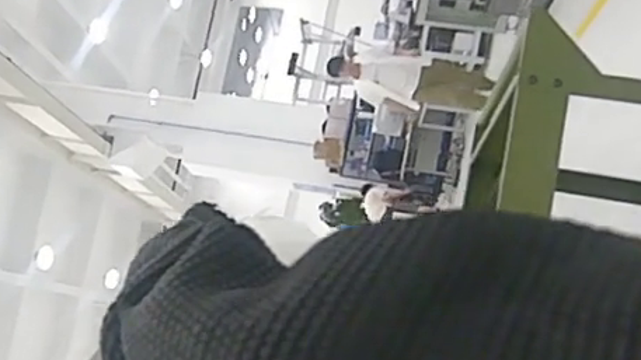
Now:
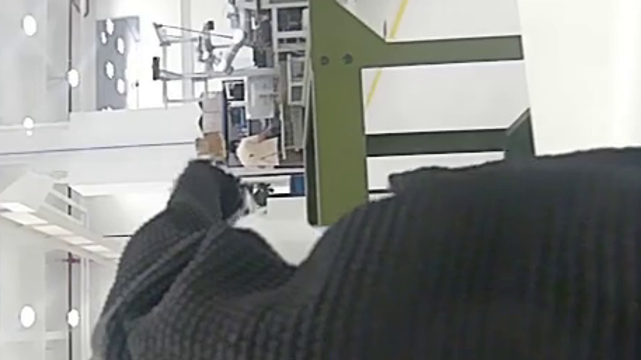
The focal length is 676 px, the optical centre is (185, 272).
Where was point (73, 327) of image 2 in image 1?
hidden
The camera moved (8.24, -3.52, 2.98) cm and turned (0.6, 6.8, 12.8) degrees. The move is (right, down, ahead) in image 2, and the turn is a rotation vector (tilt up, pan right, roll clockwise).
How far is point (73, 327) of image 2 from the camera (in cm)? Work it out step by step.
Match in image 1: hidden, so can't triangulate
Depth by eye ≈ 799.8 cm
